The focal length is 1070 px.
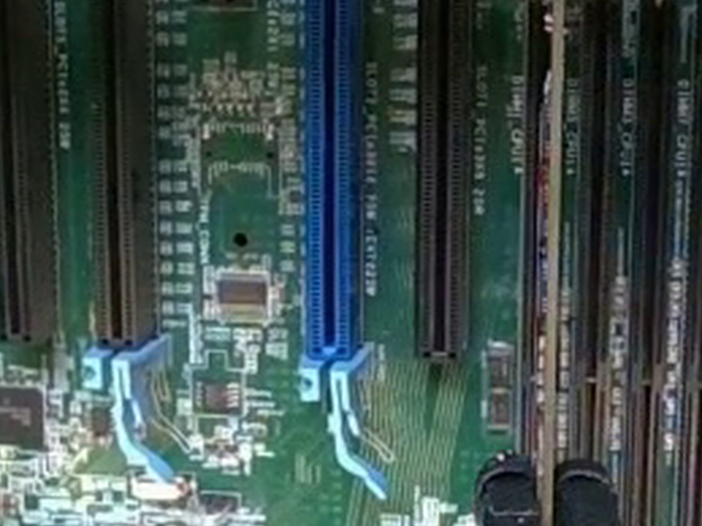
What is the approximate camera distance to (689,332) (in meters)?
0.196

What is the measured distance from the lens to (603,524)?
132mm

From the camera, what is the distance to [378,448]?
213 millimetres

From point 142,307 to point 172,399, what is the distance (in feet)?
0.068

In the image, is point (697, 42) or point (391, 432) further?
point (391, 432)

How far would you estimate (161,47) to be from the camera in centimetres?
20.5

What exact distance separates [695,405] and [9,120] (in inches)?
5.49

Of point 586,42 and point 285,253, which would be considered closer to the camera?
point 586,42

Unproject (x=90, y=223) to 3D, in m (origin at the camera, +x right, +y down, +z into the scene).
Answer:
(-0.050, -0.008, 0.213)

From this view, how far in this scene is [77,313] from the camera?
0.218 m

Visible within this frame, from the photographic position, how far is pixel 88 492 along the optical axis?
226 mm

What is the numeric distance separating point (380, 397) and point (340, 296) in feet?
0.075

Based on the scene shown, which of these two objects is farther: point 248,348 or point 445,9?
point 248,348

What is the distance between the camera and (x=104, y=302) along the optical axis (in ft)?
0.686

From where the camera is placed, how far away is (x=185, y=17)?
20.3cm

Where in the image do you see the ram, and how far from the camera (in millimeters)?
(546, 199), 185 millimeters

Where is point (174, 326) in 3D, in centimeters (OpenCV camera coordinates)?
(-3.4, 1.2, 21.6)
